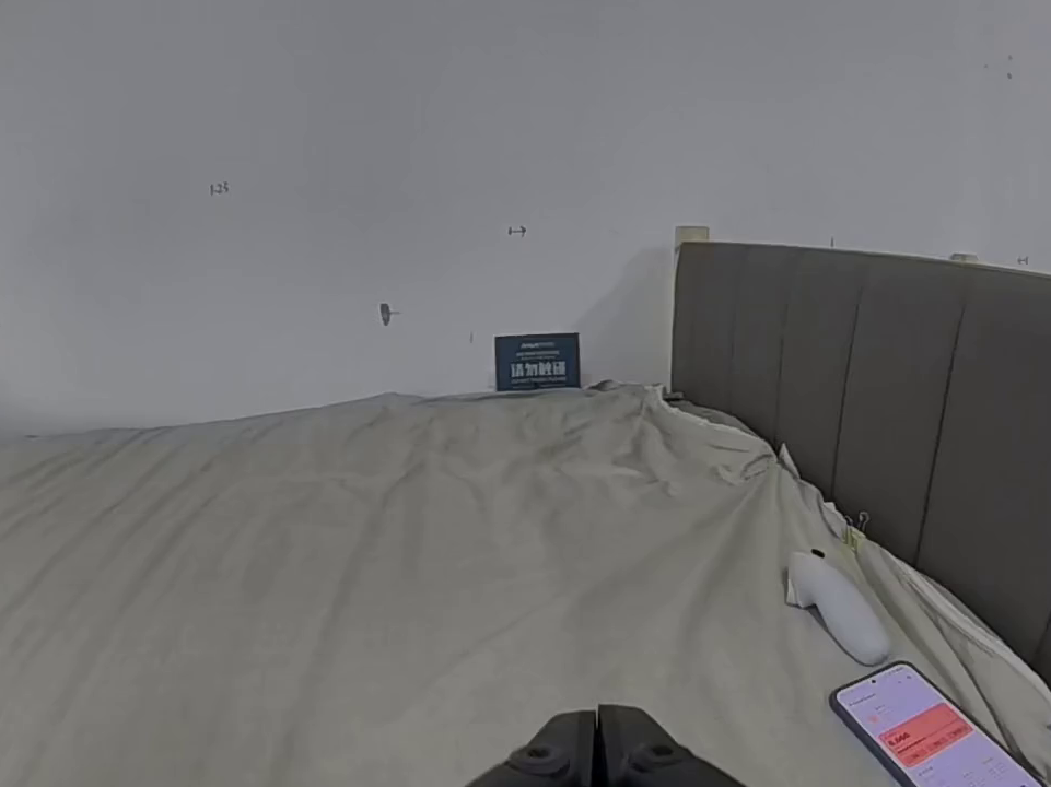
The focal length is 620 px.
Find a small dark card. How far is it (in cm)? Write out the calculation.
Pixel: (525, 359)
Edge pixels: (496, 364), (579, 361)
Span in pixels = sqrt((579 - 496)^2 + (364 - 361)^2) = 83 px
True span: about 17.4 cm
Depth = focal length * true span / span in pixels = 620 * 17.4 / 83 = 130.0 cm
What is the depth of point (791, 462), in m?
0.762
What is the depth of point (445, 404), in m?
1.135
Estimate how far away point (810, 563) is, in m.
0.515
